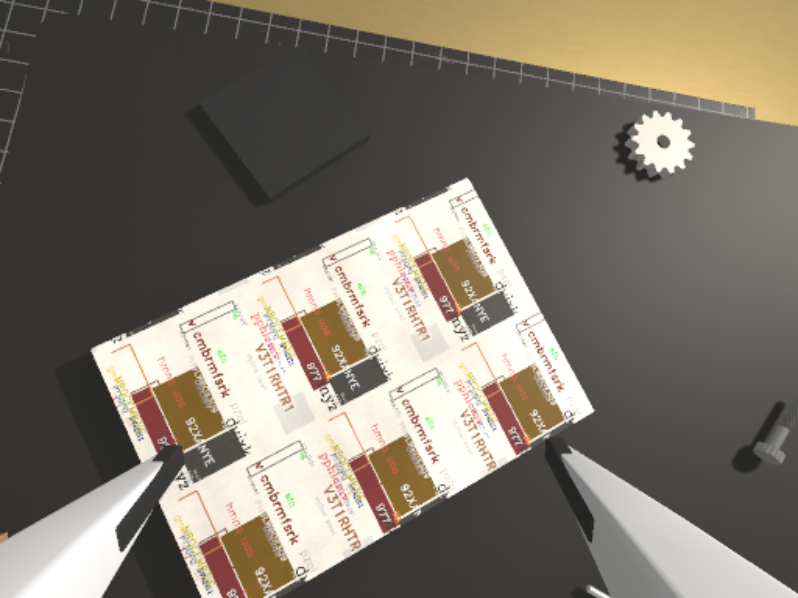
> I want to know how far the bolt is from the camera.
It's 28.7 centimeters away.
> Which side would I find the bolt on relative to my fingers, left or right?
Right, judging by the image.
> If the gripper were to line up with pixel [432, 368], would it shift left or right?
Right, no doubt.
> From the tips of the fingers, how far forward along the approach axis is the gear?
Close to 19.6 centimeters.
> In the image seen by the wrist camera, must the arm shift upward or downward to aim at the gear?
It's up.
